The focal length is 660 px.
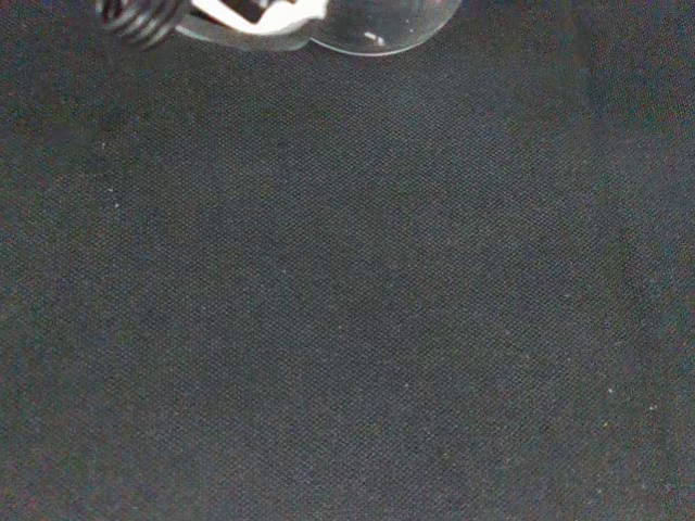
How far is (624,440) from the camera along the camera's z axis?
0.14 metres

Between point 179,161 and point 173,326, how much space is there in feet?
0.12

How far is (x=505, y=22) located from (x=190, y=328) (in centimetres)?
10.6

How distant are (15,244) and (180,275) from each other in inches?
1.31

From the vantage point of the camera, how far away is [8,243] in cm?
13.6

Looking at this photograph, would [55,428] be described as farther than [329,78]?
No

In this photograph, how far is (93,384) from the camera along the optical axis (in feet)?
0.43

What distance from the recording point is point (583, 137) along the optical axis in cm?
15.9

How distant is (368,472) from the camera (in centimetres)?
13.1

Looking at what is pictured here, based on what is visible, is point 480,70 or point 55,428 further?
point 480,70

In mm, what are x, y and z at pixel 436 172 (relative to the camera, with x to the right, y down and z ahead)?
(20, -21, 152)

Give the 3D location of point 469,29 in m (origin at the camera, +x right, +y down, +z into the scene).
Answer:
(0.029, -0.057, 0.164)

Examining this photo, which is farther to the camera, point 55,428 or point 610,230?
point 610,230

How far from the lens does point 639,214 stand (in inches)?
6.10

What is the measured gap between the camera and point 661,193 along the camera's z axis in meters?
0.16

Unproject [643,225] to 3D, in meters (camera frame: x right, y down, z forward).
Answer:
(0.068, -0.008, 0.154)

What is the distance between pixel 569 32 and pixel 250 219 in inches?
3.68

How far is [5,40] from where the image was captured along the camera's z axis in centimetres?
14.8

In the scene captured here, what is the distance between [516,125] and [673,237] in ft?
0.14

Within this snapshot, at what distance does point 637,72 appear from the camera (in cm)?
16.6

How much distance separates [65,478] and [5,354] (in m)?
0.03
